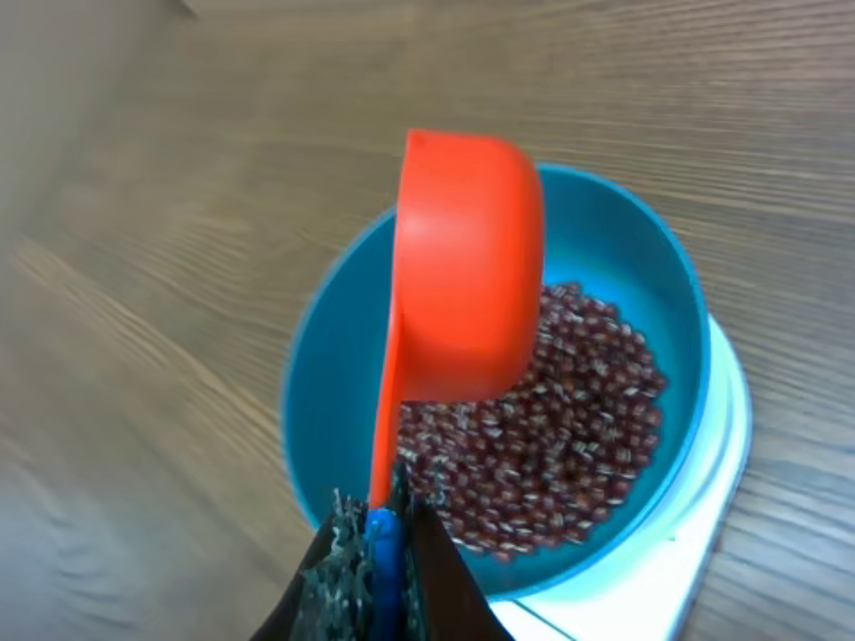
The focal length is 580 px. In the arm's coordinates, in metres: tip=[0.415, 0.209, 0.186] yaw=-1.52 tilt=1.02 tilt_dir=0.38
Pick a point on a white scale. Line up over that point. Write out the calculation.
White scale: at (624, 602)
Going straight down, the gripper lands at: (553, 579)
Offset right in the picture ≈ 0.007 m
Offset up in the picture ≈ -0.002 m
Picture right, in the arm's axes = (cos(yaw), sin(yaw)) = (cos(-1.52), sin(-1.52)) = (0.051, -0.999)
Picture up, in the arm's axes = (-sin(yaw), cos(yaw)) = (0.999, 0.051)
Move = offset right × picture right + offset up × picture up = 0.007 × (0.051, -0.999) + (-0.002) × (0.999, 0.051) = (-0.002, -0.007) m
New position = tip + move = (0.415, 0.209) + (-0.002, -0.007) = (0.413, 0.202) m
Length of the move = √((-0.002)² + (-0.007)²) = 0.007 m
Lined up before moving (within 0.02 m)? 0.007 < 0.02, so yes
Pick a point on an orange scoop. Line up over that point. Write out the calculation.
Orange scoop: at (469, 202)
Going straight down, the gripper lands at: (553, 579)
Offset right in the picture ≈ 0.018 m (as if seen from straight overhead; perspective puts the point's pixel left of the landing spot)
Offset up in the picture ≈ 0.058 m
Picture right, in the arm's axes = (cos(yaw), sin(yaw)) = (cos(-1.52), sin(-1.52)) = (0.051, -0.999)
Picture up, in the arm's axes = (-sin(yaw), cos(yaw)) = (0.999, 0.051)
Move = offset right × picture right + offset up × picture up = 0.018 × (0.051, -0.999) + 0.058 × (0.999, 0.051) = (0.059, -0.015) m
New position = tip + move = (0.415, 0.209) + (0.059, -0.015) = (0.474, 0.194) m
Length of the move = √(0.059² + (-0.015)²) = 0.061 m
Lined up before moving (within 0.02 m)? 0.061 ≥ 0.02, so no
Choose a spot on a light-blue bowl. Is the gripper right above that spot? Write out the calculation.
Light-blue bowl: at (615, 250)
Going straight down, the gripper lands at: (553, 579)
Offset right in the picture ≈ 0.033 m
Offset up in the picture ≈ 0.124 m
Picture right, in the arm's axes = (cos(yaw), sin(yaw)) = (cos(-1.52), sin(-1.52)) = (0.051, -0.999)
Picture up, in the arm's axes = (-sin(yaw), cos(yaw)) = (0.999, 0.051)
Move = offset right × picture right + offset up × picture up = 0.033 × (0.051, -0.999) + 0.124 × (0.999, 0.051) = (0.126, -0.027) m
New position = tip + move = (0.415, 0.209) + (0.126, -0.027) = (0.541, 0.182) m
Length of the move = √(0.126² + (-0.027)²) = 0.129 m
Lined up (within 0.02 m)? 0.129 ≥ 0.02, so no
